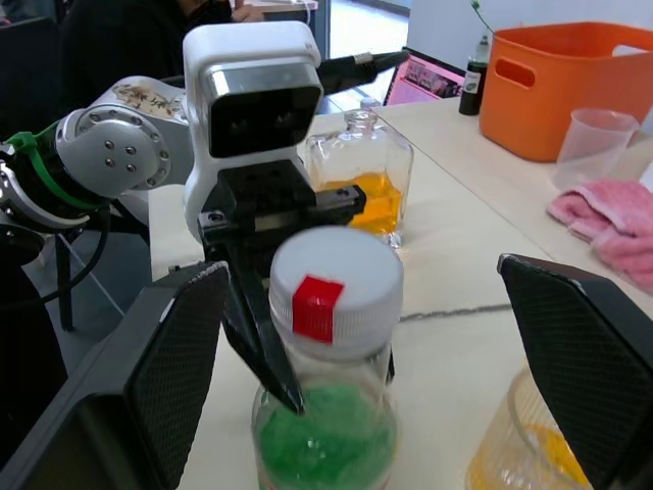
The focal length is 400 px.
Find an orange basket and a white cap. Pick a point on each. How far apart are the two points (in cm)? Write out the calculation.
Orange basket: pixel (547, 70), depth ≈ 50.7 cm
White cap: pixel (337, 280), depth ≈ 10.3 cm
Gap in the image plane ≈ 36.4 cm
Depth gap = 50.7 - 10.3 = 40.4 cm
Straight-line distance = sqrt(gap in the image plane^2 + depth gap^2) = sqrt(36.4^2 + 40.4^2) = 54.4 cm
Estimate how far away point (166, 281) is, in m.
0.081
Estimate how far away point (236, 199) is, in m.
0.167
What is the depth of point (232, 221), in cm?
16.8
